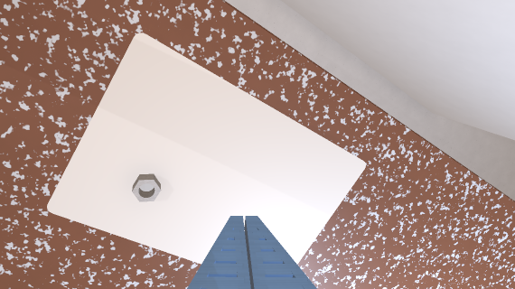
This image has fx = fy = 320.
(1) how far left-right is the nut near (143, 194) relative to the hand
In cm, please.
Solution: left: 11.3 cm
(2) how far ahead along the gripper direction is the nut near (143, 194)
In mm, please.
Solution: 243 mm
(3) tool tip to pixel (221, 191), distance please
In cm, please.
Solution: 35.8 cm
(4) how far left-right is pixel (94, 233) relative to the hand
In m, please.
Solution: left: 0.185 m
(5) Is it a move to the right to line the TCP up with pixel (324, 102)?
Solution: yes
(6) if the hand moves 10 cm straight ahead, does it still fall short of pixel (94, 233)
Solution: yes
